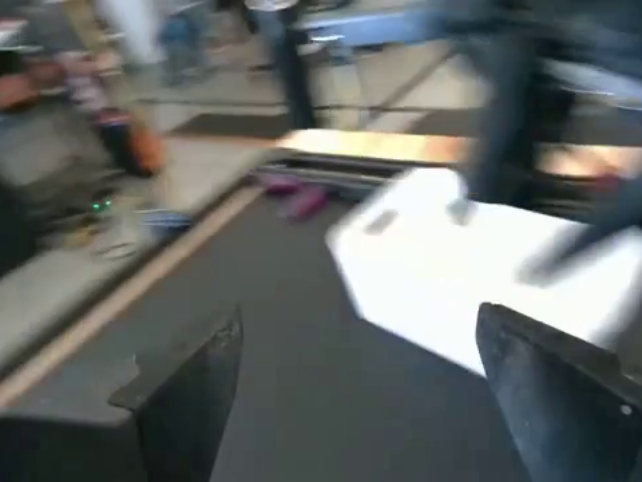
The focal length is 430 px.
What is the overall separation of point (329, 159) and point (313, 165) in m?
0.024

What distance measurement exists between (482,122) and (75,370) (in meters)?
0.419

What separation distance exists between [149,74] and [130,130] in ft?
6.333

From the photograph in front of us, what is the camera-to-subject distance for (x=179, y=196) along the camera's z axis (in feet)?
8.370

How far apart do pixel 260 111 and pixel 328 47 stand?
2.586 meters

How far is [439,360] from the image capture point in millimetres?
331

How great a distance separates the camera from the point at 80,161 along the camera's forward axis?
122.86 inches

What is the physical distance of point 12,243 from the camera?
88.80 inches

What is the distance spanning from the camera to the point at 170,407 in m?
0.067

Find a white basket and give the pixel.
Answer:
(492, 275)

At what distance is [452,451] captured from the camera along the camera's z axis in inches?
10.84

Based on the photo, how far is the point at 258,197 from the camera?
0.600m

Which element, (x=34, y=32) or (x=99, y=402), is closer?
(x=99, y=402)

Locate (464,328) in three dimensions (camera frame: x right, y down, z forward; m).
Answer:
(0.104, 0.063, 0.311)

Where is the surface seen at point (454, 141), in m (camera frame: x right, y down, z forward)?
(0.187, -0.140, 0.609)

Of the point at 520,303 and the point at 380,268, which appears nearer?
the point at 520,303

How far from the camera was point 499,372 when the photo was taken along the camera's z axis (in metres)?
0.093
